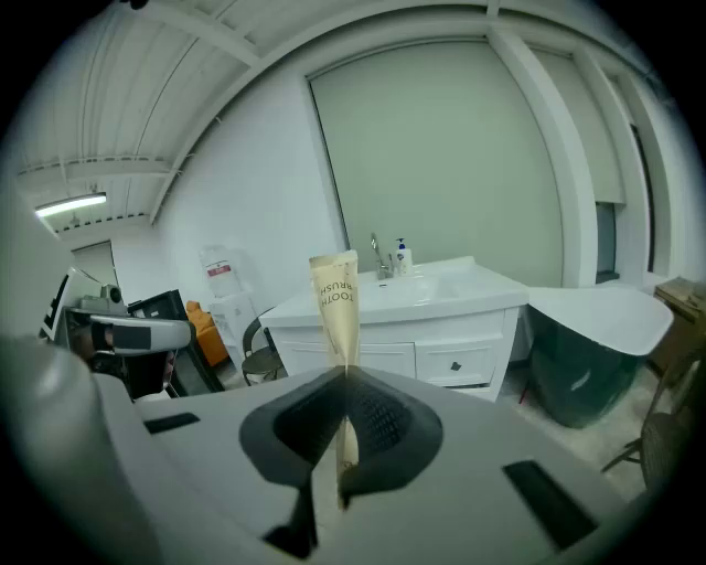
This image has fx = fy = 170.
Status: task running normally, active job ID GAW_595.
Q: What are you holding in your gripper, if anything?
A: I'm holding a cream-coloured packet labelled as a toothbrush.
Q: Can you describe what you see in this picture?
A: A fisheye view shows a gripper in front of a white sink cabinet in a white-walled room, with chairs and other furniture around.
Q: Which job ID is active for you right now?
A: The active job ID is GAW_595.
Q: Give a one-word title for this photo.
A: Washroom
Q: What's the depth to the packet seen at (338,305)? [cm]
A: Around 12.6 cm.
